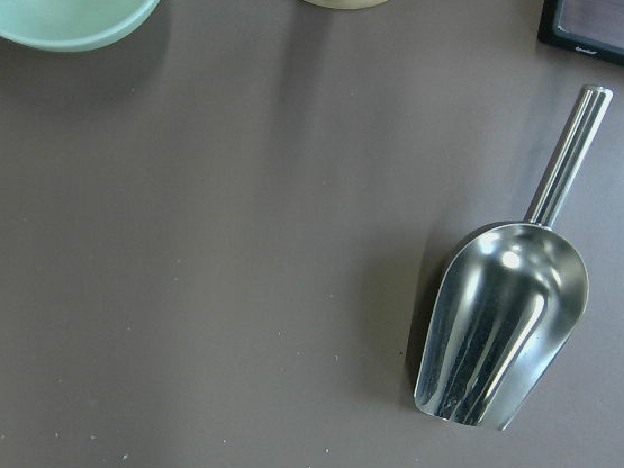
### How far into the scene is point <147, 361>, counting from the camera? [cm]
About 34.0 centimeters.

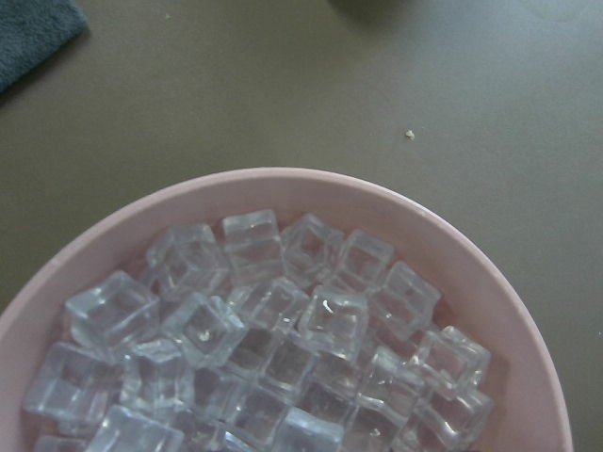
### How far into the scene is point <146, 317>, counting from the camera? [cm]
About 15.9 centimeters.

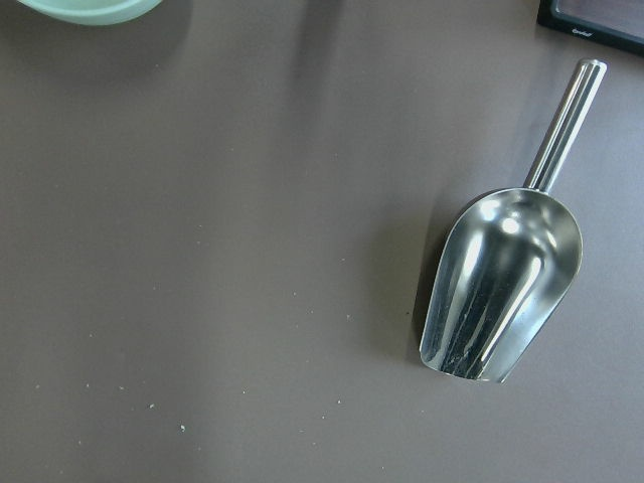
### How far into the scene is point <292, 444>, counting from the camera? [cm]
About 34.2 centimeters.

